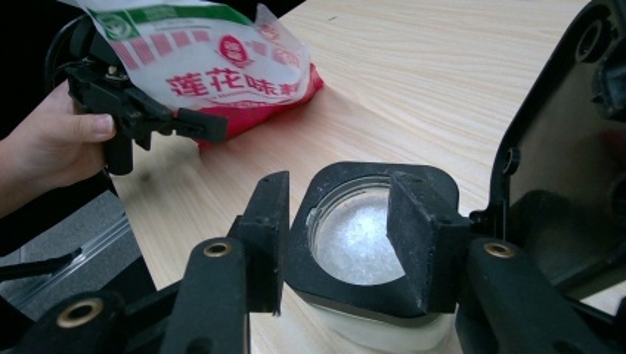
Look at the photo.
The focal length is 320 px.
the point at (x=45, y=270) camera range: 118.3 centimeters.
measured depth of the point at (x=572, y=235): 6.2 centimeters.
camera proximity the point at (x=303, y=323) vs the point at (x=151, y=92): The point at (x=303, y=323).
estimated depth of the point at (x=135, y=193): 35.5 centimeters.
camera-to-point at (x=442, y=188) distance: 13.6 centimeters.
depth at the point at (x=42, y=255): 130.1 centimeters.
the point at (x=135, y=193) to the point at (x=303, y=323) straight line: 25.2 centimeters.
